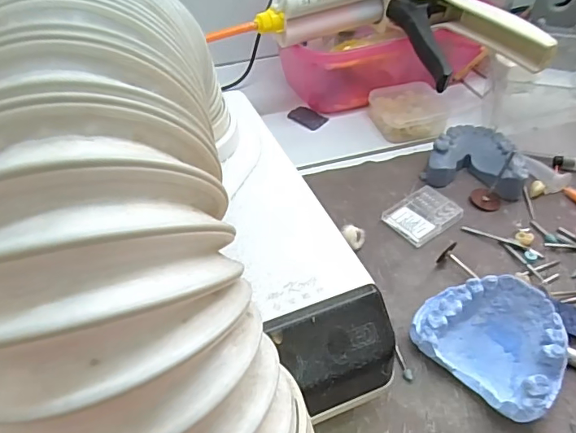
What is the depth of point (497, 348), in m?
0.224
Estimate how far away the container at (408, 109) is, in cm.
41.0
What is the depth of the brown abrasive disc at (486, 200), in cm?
33.6
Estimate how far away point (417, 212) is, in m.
0.323
